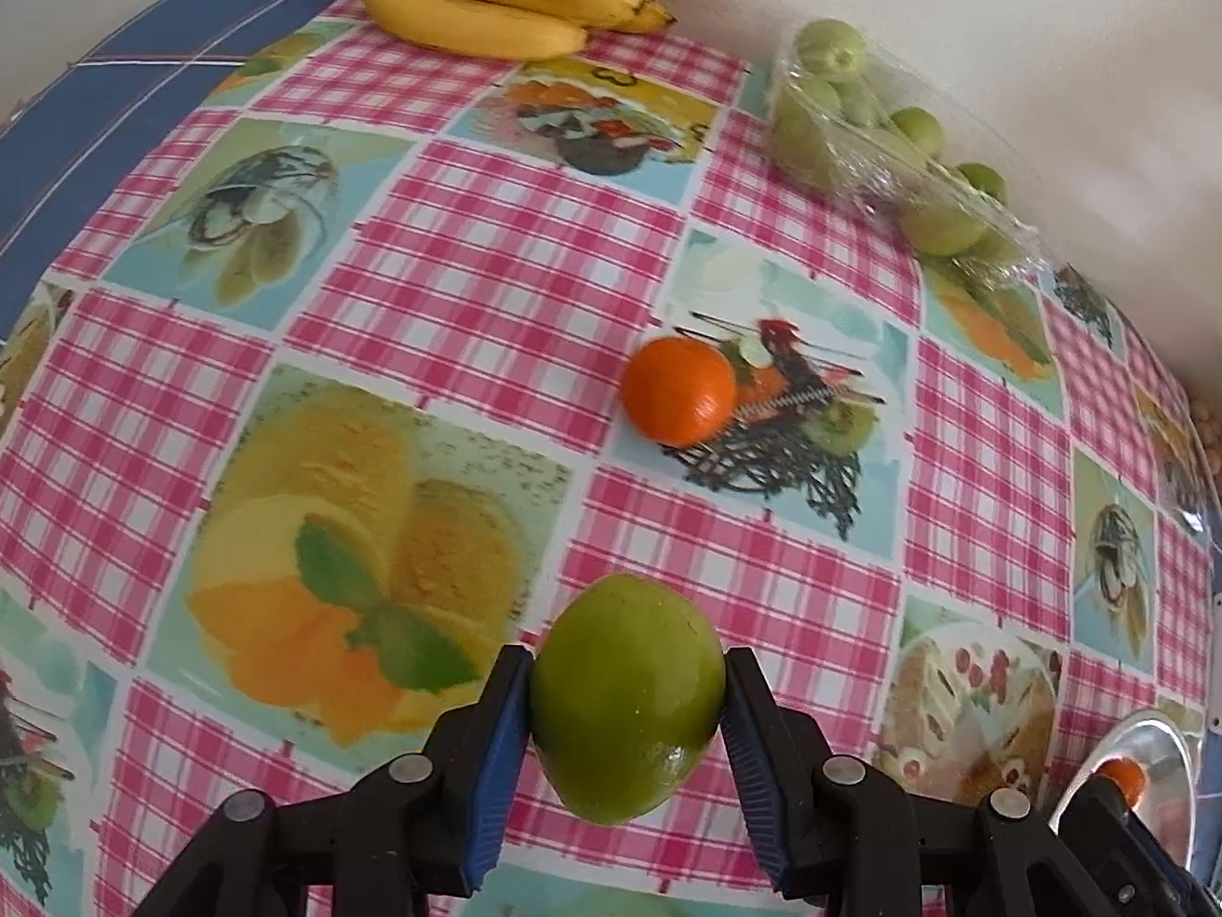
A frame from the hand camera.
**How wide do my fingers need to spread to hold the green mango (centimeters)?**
3.7 cm

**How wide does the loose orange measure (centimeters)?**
3.7 cm

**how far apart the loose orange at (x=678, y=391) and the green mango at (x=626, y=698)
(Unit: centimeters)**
10.1 cm

